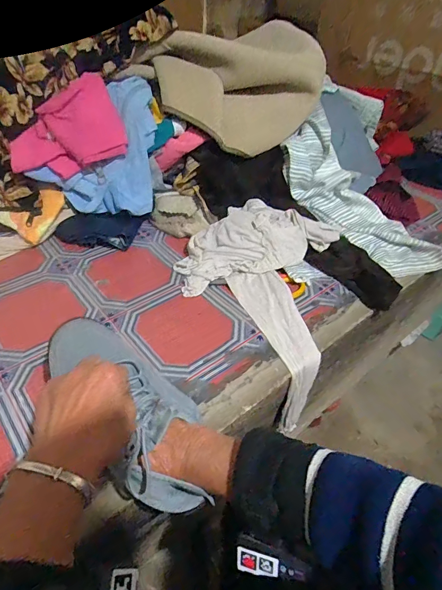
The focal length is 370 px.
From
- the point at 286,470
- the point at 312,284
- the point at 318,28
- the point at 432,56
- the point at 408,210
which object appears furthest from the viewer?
the point at 318,28

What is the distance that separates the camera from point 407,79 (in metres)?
1.100

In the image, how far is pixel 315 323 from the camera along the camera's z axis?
584mm

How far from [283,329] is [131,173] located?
40.5 centimetres

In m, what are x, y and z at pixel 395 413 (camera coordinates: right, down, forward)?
(0.539, 0.365, 1.147)

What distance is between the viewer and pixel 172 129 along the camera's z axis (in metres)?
0.712

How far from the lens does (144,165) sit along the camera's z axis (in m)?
0.697

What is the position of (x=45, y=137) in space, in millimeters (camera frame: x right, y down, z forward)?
(-322, -288, 677)

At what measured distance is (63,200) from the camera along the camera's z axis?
2.302 feet

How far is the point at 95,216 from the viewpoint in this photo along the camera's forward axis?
76.0 centimetres

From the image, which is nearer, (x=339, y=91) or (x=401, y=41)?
(x=339, y=91)

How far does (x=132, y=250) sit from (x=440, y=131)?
1015mm

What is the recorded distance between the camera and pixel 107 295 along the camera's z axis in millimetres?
616

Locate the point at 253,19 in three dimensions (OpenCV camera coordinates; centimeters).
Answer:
(14.1, -118.7, 159.9)

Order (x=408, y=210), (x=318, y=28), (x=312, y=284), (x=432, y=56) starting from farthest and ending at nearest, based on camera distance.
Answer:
(x=318, y=28)
(x=432, y=56)
(x=408, y=210)
(x=312, y=284)

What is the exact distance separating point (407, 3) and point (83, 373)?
4.279ft

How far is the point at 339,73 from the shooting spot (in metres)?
1.335

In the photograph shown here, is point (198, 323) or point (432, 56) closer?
point (198, 323)

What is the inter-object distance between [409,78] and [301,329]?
96.8 cm

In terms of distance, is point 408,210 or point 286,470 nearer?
point 286,470

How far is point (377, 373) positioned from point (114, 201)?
96.3cm

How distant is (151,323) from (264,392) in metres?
0.201

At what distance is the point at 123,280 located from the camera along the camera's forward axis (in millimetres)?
644
